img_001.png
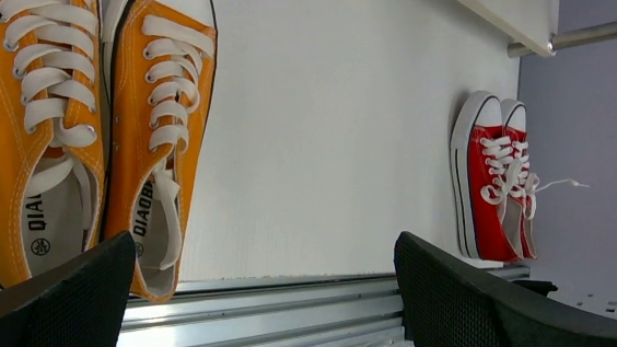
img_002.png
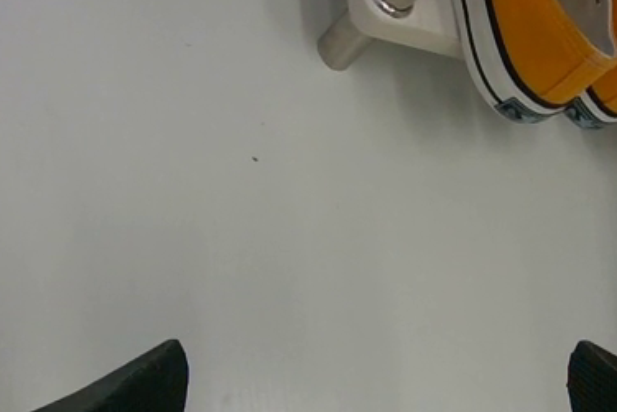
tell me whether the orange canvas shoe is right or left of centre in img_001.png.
left

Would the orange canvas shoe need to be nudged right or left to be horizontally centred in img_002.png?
left

